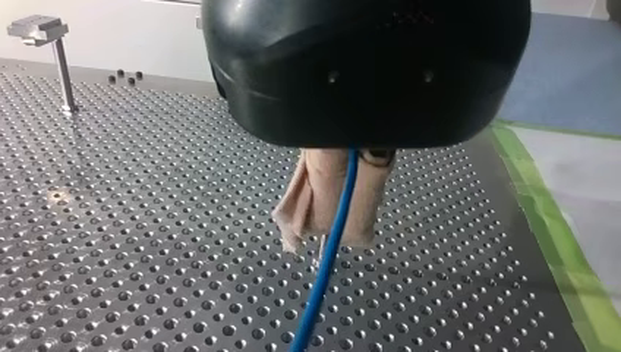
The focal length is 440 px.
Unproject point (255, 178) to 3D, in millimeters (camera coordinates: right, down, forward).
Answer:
(-64, -13, 477)

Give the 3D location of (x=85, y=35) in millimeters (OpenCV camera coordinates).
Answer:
(-560, -375, 1088)

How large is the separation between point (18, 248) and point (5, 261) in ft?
0.045

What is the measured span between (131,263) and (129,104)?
0.327 m

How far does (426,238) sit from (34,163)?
1.320 ft

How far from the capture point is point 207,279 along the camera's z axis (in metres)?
0.342

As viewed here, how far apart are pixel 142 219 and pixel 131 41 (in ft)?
2.777

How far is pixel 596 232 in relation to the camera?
453 millimetres

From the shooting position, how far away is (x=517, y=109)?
74.2 centimetres

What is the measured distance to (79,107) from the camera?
583mm

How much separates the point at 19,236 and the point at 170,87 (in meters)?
0.364

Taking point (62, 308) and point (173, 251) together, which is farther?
point (173, 251)

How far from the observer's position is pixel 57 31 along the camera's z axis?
50.0 centimetres

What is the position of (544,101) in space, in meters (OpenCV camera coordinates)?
(0.394, -0.152, 0.772)

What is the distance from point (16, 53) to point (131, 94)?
0.264 metres

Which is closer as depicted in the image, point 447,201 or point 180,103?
point 447,201

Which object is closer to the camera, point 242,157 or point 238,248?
point 238,248

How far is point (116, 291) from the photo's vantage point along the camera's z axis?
0.324 metres

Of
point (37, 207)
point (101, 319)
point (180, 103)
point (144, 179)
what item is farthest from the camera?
point (180, 103)

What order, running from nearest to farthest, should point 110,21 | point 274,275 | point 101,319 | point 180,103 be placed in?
point 101,319
point 274,275
point 180,103
point 110,21

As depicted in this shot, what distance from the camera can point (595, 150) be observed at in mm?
636

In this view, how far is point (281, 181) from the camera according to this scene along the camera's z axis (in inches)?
18.67

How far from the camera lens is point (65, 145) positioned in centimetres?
49.4
